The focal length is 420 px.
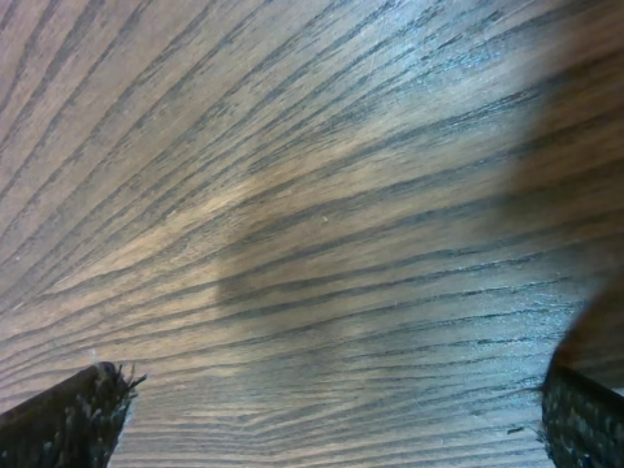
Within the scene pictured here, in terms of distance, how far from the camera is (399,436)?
0.125 metres

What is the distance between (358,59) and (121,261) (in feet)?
0.348

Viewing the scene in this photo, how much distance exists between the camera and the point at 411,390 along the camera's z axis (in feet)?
0.379

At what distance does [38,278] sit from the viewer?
175 millimetres

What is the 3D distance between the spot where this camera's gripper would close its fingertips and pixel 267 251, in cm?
4.1

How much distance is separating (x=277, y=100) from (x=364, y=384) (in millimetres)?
82

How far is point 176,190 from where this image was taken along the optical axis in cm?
12.2

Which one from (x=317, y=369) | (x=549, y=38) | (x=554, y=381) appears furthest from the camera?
(x=317, y=369)

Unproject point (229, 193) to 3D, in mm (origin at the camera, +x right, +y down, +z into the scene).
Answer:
(-22, -11, 114)

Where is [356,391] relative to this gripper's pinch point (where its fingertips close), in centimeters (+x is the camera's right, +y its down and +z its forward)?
(0.7, 1.3, 3.0)

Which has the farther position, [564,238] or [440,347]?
[440,347]

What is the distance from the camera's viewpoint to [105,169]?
13.0cm

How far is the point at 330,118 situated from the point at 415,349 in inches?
2.44

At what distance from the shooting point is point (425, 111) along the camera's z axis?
0.271ft

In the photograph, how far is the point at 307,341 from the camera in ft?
0.409

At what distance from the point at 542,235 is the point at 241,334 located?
0.093m

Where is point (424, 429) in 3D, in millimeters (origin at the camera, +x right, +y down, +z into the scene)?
(33, 57, 120)

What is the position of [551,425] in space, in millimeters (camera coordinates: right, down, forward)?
(53, 43, 89)

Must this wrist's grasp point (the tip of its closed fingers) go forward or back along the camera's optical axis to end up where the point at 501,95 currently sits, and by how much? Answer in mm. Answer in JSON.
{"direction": "back", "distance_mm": 19}

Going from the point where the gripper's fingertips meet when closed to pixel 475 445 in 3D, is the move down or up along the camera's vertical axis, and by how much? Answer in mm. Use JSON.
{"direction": "down", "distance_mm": 24}

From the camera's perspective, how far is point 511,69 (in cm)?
7.3

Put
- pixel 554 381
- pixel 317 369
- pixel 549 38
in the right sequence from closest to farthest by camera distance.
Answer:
pixel 549 38 → pixel 554 381 → pixel 317 369

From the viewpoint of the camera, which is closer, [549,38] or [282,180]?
[549,38]

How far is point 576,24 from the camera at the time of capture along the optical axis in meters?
0.066

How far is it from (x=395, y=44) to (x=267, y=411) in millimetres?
123

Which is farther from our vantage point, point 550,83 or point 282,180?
point 282,180

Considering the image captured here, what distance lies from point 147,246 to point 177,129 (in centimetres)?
4.4
